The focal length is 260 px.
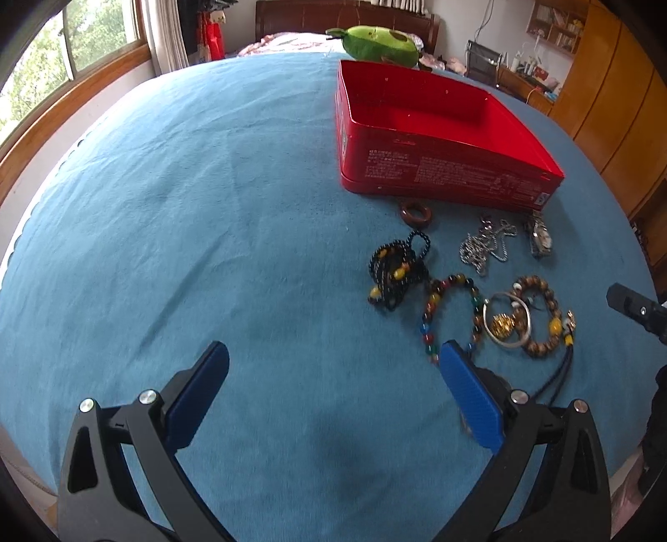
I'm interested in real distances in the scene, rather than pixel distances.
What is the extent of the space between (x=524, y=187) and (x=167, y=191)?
1.220 feet

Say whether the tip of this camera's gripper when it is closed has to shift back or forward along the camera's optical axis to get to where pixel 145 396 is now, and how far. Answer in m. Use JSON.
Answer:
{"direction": "back", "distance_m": 0.070}

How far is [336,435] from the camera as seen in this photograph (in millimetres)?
133

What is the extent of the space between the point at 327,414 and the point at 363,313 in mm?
70

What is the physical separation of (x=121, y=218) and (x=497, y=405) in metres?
0.322

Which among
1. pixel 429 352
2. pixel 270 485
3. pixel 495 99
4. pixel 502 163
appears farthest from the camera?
pixel 495 99

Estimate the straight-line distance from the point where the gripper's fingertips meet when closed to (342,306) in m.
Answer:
0.045

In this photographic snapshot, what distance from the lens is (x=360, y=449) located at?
12.9cm

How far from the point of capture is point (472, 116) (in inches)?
13.14

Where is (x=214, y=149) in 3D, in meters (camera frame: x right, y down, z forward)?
(-0.138, -0.144, 0.248)

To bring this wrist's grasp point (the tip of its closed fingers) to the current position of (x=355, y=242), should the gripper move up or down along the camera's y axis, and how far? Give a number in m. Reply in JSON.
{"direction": "up", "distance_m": 0.060}

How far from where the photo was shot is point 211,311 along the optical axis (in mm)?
163

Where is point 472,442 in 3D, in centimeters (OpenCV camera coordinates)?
(9.6, 11.6, 13.1)

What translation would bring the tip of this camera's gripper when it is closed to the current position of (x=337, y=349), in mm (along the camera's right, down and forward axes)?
(2, 13, 28)

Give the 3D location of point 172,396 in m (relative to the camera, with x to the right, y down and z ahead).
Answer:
(-0.053, 0.040, 0.065)

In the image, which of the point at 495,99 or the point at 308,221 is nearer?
the point at 308,221

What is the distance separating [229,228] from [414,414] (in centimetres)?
19.3

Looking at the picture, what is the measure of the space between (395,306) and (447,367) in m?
0.072

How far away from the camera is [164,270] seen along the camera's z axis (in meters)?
0.173

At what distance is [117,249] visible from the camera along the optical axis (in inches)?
7.03

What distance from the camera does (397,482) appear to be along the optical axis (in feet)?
0.390

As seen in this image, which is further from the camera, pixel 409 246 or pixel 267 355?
pixel 409 246

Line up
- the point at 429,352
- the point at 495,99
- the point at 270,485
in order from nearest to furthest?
the point at 270,485 → the point at 429,352 → the point at 495,99

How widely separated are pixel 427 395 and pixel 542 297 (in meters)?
0.158

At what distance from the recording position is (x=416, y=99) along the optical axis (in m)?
0.325

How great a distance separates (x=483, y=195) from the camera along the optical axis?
0.717 ft

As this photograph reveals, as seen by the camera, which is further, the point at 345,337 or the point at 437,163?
the point at 437,163
